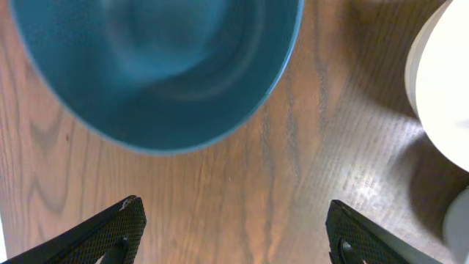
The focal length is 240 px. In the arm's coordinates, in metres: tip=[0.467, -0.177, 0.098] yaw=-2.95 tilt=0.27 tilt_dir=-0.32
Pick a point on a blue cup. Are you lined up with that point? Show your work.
Blue cup: at (162, 68)
Going straight down, the gripper lands at: (264, 136)
Error right in the image ≈ -0.087 m
Error up in the image ≈ 0.052 m
Image right, in the arm's axes = (cos(yaw), sin(yaw)) = (cos(-2.95), sin(-2.95)) = (-0.982, -0.190)
Image up, in the arm's axes = (-sin(yaw), cos(yaw)) = (0.190, -0.982)
Move = error right × image right + error up × image up = -0.087 × (-0.982, -0.190) + 0.052 × (0.190, -0.982) = (0.095, -0.035) m
Goal = tip + move = (0.467, -0.177) + (0.095, -0.035) = (0.562, -0.212) m
Distance to move = √(0.095² + (-0.035)²) = 0.101 m
Lined up (within 0.02 m)? 0.101 ≥ 0.02, so no
